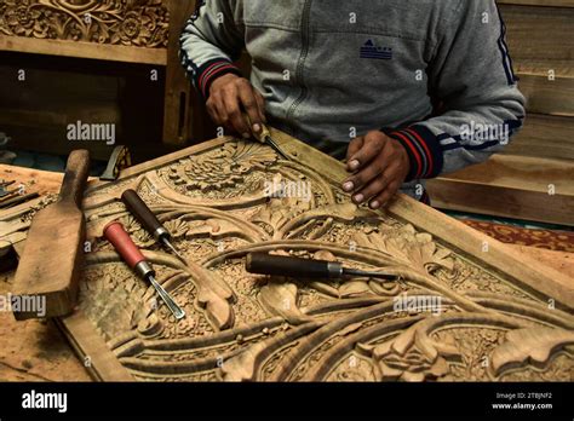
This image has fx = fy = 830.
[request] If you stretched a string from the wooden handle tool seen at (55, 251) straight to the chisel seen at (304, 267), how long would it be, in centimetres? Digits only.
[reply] 37.9
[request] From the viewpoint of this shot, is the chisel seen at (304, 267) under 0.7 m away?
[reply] Nope
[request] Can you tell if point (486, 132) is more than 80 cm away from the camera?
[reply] Yep
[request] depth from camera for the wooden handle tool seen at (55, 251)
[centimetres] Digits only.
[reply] 125.1
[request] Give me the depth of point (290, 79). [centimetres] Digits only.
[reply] 166.3
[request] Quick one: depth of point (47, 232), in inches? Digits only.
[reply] 51.0
